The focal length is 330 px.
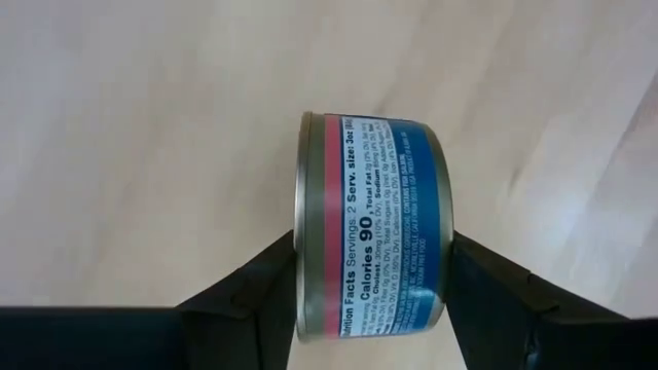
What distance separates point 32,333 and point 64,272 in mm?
175

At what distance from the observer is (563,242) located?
0.647ft

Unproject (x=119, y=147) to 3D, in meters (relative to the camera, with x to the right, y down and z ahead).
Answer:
(-0.106, -0.020, 0.165)

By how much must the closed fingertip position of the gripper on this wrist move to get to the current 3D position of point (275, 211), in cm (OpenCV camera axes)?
(-4.0, -0.7, 6.8)

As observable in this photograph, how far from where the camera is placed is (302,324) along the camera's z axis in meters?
0.090

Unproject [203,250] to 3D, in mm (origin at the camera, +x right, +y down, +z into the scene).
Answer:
(-69, 33, 176)

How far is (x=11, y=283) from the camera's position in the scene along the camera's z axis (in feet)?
0.552

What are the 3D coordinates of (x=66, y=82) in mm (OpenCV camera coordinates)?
(-128, -51, 159)

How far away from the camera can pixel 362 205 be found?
85 mm

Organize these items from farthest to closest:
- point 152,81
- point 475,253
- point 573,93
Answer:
point 573,93 → point 152,81 → point 475,253

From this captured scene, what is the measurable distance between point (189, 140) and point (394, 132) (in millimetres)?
115

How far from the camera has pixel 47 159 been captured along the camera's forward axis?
0.533 feet

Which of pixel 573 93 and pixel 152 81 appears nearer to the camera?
pixel 152 81

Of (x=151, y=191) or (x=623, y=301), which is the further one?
(x=623, y=301)

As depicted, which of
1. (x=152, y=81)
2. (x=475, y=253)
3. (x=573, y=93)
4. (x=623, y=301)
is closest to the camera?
(x=475, y=253)

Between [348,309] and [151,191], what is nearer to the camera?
[348,309]

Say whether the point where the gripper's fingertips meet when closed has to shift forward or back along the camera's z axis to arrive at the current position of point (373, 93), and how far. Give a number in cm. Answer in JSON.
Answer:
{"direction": "forward", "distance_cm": 6.5}

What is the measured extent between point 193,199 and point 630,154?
9.84 inches

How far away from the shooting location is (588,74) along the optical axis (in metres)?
0.185

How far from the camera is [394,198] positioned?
0.087 meters

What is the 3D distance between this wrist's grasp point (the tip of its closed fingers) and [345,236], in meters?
0.027

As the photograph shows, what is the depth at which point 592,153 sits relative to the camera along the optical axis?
192mm

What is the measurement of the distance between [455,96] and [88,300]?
224 mm

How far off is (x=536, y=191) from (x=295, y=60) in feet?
0.505

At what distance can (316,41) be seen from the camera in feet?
0.552

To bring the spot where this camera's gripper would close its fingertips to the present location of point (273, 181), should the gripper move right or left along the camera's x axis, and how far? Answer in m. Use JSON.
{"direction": "left", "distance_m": 0.041}

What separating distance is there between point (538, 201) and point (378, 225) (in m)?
0.152
